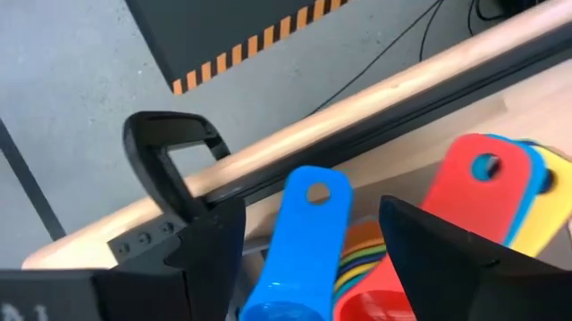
The separation between the fingertips and the blue handle near column 290, row 297 measures 1.8 inches.
